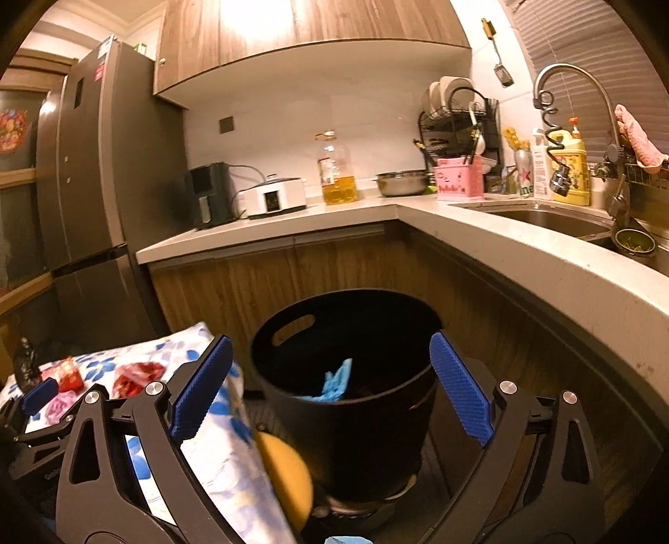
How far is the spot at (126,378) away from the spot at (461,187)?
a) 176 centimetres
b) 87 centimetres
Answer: b)
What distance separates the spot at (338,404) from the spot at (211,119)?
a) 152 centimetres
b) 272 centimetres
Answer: a)
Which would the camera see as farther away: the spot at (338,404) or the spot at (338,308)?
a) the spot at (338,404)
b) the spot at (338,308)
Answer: b)
